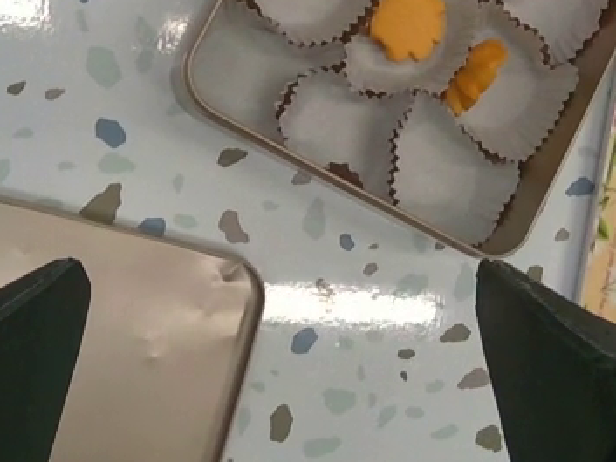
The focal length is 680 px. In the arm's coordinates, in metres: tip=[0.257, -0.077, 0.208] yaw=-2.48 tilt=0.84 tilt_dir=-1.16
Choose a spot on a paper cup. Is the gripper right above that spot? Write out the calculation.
Paper cup: pixel (447, 182)
Going straight down, the gripper lands at: (188, 194)
Offset right in the image ≈ 0.140 m
Offset up in the image ≈ 0.005 m
Image right, in the arm's axes = (cos(yaw), sin(yaw)) = (cos(-2.48), sin(-2.48)) = (-0.789, -0.614)
Image up, in the arm's axes = (-sin(yaw), cos(yaw)) = (0.614, -0.789)
Move = offset right × image right + offset up × image up = 0.140 × (-0.789, -0.614) + 0.005 × (0.614, -0.789) = (-0.107, -0.090) m
Target = tip + move = (0.257, -0.077) + (-0.107, -0.090) = (0.150, -0.167) m
Length of the move = √((-0.107)² + (-0.090)²) = 0.140 m
Lined up (within 0.02 m)? 0.140 ≥ 0.02, so no
